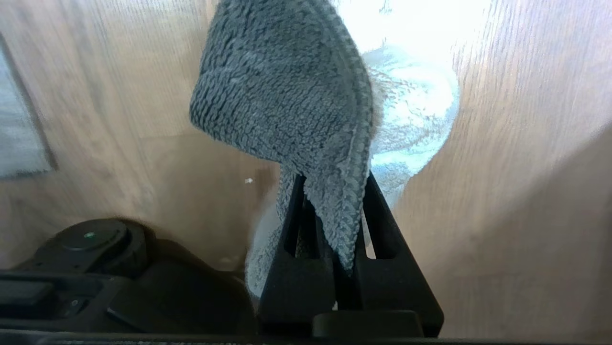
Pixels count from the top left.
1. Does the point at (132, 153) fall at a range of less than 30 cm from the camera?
No
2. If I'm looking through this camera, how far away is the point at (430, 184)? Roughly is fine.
About 49 cm
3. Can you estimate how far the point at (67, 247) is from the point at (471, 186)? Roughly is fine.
About 62 cm
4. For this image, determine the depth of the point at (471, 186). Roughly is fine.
About 49 cm
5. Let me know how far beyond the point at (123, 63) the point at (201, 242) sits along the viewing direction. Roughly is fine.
About 11 cm
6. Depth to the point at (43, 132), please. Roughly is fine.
About 46 cm
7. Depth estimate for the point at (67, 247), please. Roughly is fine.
About 44 cm
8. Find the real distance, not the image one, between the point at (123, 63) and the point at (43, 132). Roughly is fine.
About 18 cm
